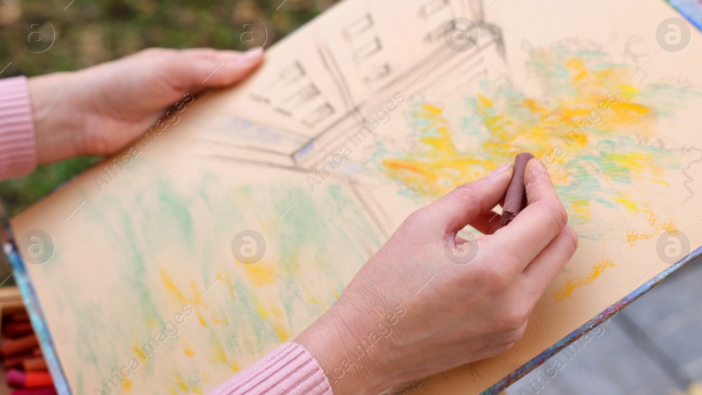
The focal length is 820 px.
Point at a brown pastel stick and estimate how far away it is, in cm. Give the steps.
Pixel: (515, 189)
Edge pixels: (505, 225), (525, 151)
Size in the image = √((525 - 505)² + (225 - 151)²) = 77 px
Real size ≈ 4.3 cm
Distance from the camera = focal length · real size / size in the image = 820 · 4.3 / 77 = 45.8 cm
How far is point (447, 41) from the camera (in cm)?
54.4
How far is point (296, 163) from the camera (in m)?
0.536
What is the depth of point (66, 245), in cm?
54.4
